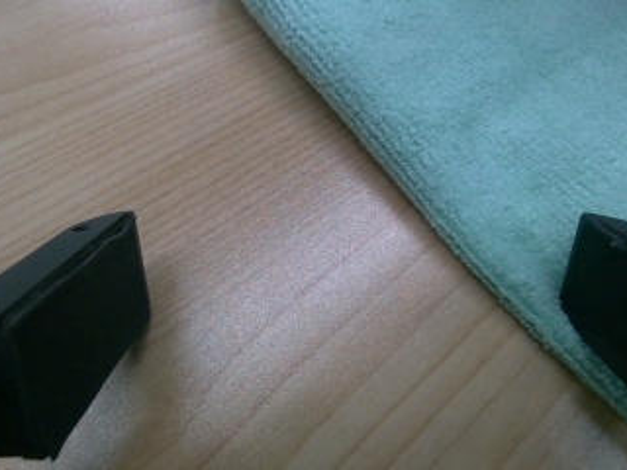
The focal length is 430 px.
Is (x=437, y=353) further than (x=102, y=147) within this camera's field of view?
No

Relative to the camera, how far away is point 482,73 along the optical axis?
0.107m

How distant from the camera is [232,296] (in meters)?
0.098

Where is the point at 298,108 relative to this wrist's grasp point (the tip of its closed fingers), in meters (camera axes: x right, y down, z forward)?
(-0.012, -0.031, 0.011)

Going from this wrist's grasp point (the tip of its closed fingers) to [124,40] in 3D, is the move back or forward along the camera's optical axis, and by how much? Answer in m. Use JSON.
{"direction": "forward", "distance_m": 0.021}

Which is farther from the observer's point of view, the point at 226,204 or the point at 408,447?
the point at 226,204

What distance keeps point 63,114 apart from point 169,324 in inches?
2.67

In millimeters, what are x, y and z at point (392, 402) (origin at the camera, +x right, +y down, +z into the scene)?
(17, 35, 88)

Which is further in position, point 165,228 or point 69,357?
point 165,228

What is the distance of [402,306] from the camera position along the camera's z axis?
0.096 meters

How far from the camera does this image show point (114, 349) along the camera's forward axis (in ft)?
0.245

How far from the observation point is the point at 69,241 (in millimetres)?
71

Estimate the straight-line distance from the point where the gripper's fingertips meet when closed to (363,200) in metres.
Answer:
0.006

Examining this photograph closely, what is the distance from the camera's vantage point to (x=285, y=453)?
3.35 inches

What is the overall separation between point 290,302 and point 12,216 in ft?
0.236

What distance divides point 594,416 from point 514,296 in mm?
31

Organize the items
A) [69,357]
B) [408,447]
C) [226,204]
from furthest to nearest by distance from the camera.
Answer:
[226,204] → [408,447] → [69,357]

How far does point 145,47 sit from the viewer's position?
0.127 metres

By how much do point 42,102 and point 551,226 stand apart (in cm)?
13.5

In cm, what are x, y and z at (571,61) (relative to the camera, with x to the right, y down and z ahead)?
(7.0, -4.7, 11.3)

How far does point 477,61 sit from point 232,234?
77 millimetres

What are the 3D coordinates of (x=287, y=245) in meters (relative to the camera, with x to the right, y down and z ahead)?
(-0.006, 0.003, 0.103)

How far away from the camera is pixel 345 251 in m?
0.102

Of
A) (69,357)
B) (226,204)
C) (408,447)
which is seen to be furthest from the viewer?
(226,204)

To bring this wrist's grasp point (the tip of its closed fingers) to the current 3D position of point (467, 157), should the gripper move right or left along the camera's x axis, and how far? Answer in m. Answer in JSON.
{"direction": "right", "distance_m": 0.027}

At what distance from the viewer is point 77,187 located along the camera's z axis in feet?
0.358
